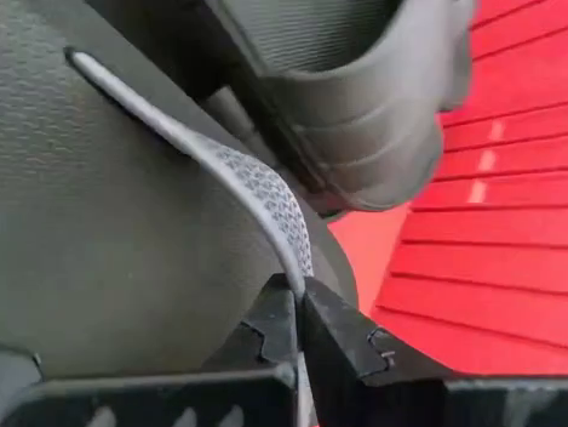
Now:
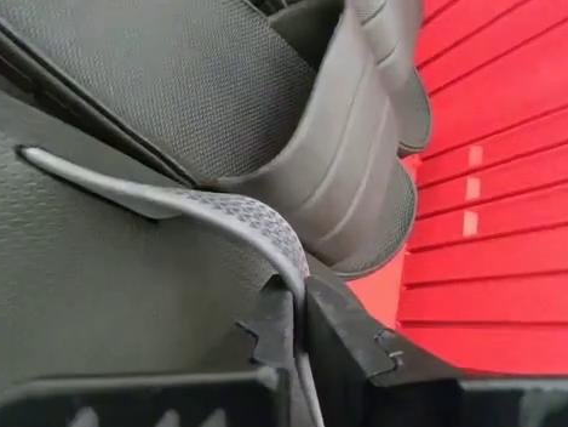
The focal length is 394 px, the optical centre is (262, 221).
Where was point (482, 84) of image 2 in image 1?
[518, 63]
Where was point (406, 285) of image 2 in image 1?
[402, 241]
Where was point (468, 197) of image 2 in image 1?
[480, 168]
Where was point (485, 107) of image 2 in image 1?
[514, 86]
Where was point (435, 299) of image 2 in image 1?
[430, 256]
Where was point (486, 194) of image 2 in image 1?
[498, 168]
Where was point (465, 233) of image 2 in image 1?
[471, 201]
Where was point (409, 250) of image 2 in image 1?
[412, 209]
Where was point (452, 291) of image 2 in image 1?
[448, 252]
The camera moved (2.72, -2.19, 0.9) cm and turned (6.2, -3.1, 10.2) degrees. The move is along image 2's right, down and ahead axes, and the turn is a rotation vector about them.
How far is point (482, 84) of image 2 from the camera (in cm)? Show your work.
Match in image 1: (518, 63)
Lens distortion: small
With the camera's turn undone = (518, 63) rotated by (-6.2, 3.1, -10.2) degrees = (509, 62)
Parallax in x = 509 - 482 = 27 px
Pixels from centre = 509 - 262 = 247 px
Depth = (focal length * move right - pixels from centre * move ahead) / parallax = (394 * 2.72 - 247 * 0.9) / 27 = (1071.68 - 222.3) / 27 = 849.38 / 27 = 31.5 cm
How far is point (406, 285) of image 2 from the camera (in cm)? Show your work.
Match in image 1: (402, 241)
Lens distortion: small
With the camera's turn undone = (402, 241) rotated by (-6.2, 3.1, -10.2) degrees = (433, 257)
Parallax in y = 257 - 285 = -28 px
Pixels from centre = 257 - 221 = 36 px
Depth = (focal length * move down - pixels from centre * move ahead) / parallax = (394 * (-2.19) - 36 * 0.9) / (-28) = (-862.86 - 32.4) / (-28) = -895.26 / (-28) = 32.0 cm
